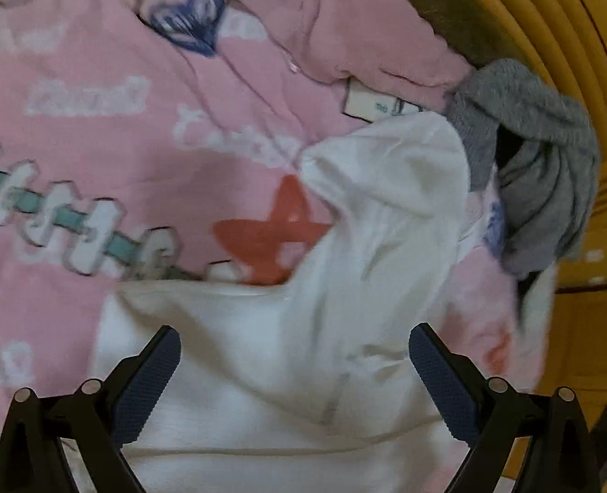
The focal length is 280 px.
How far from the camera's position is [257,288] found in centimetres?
25.4

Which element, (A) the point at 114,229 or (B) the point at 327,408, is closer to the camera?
(A) the point at 114,229

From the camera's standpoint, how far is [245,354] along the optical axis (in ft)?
0.780

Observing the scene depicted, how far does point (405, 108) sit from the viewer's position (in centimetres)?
29.7

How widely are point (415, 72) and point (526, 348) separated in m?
0.730

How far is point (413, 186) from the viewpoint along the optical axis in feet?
0.892

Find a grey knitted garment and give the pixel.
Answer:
(537, 156)

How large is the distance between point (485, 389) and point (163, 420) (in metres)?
0.247

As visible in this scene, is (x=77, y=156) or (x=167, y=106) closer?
(x=77, y=156)

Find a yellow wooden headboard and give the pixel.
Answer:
(570, 31)

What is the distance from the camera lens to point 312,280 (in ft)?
0.887

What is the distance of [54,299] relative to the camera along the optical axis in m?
0.167

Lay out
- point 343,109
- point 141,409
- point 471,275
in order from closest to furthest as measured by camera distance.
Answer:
point 141,409 < point 343,109 < point 471,275

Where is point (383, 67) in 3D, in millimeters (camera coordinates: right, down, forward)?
(88, -196, 257)

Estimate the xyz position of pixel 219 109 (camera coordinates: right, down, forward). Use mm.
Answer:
(-86, -143, 263)

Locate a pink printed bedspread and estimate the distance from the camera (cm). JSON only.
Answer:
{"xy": [109, 146], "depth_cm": 20.5}

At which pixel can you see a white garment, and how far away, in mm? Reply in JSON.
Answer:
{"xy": [339, 284], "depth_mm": 275}

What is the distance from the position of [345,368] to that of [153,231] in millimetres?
230

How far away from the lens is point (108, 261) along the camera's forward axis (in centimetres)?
19.8

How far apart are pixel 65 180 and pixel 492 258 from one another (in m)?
0.610

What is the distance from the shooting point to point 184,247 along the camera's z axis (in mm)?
232
